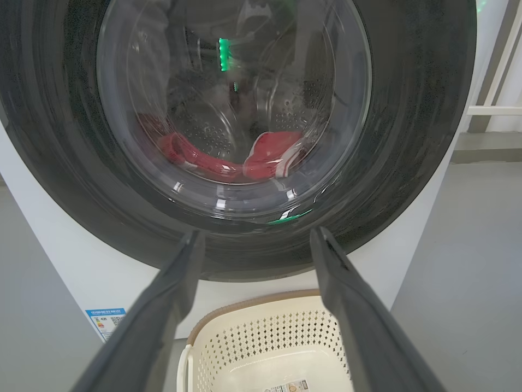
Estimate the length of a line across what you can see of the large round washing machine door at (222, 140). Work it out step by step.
Actual size ~ 45.0 cm
Edges: (10, 140), (452, 140)
Size in the image = 452 - 10 = 442 px
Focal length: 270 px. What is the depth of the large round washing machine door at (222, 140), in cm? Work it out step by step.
Distance = focal length * actual size / size in the image = 270 * 45.0 / 442 = 27.5 cm
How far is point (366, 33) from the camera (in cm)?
25.1
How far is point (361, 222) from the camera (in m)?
0.334
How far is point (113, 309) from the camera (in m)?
0.421
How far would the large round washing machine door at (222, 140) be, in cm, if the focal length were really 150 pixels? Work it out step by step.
Distance = focal length * actual size / size in the image = 150 * 45.0 / 442 = 15.3 cm
